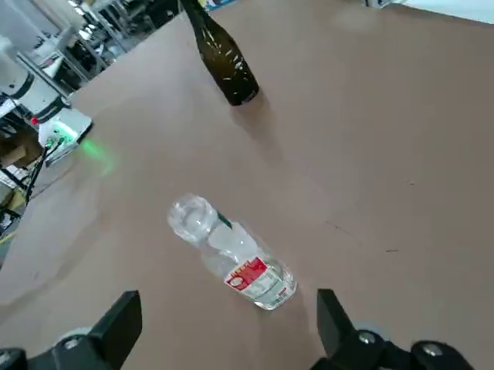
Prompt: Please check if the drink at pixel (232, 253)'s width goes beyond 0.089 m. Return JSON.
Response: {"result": false}

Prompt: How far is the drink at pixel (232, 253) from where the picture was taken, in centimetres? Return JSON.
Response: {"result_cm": 29.7}

